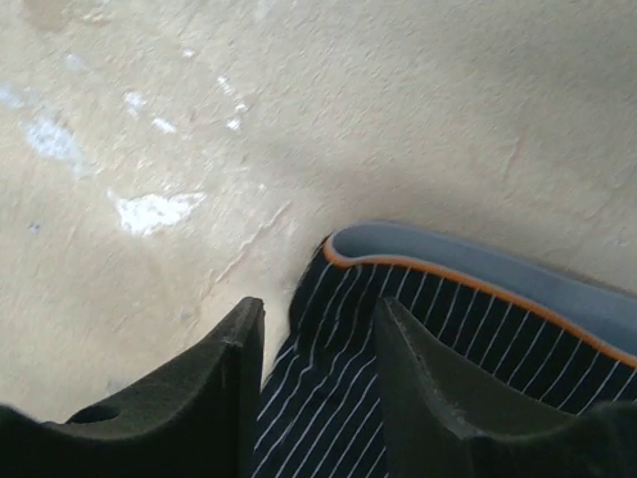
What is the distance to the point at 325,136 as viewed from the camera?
15.1cm

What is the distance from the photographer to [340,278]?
161 mm

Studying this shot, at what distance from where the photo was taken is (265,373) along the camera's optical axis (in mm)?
177

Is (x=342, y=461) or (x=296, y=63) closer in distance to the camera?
(x=296, y=63)

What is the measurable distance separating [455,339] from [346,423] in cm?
4.5

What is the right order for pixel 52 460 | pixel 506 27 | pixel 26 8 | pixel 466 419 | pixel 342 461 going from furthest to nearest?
pixel 342 461 > pixel 26 8 > pixel 506 27 > pixel 466 419 > pixel 52 460

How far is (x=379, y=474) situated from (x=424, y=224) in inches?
3.28

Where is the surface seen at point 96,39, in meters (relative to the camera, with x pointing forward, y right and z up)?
(0.155, -0.061, 0.055)

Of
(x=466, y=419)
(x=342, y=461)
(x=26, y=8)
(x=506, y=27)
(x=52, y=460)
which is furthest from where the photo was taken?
(x=342, y=461)

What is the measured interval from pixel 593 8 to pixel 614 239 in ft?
0.190

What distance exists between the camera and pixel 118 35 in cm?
15.3

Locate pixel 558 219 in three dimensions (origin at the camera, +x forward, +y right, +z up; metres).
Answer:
(0.146, 0.063, 0.005)

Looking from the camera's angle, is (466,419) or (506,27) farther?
(506,27)

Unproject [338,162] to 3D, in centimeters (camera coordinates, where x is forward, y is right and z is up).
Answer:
(15.3, 0.5, 2.1)

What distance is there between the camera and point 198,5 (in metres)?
0.146

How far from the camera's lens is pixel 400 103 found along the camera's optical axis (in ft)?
0.475

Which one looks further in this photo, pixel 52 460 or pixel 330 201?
pixel 330 201

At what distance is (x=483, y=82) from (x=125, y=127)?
10.0 centimetres

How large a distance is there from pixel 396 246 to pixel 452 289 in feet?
0.065

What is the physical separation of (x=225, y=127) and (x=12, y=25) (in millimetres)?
67

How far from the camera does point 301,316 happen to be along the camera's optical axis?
16.7cm

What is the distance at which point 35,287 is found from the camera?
0.614 ft

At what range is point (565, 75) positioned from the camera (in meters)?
0.135
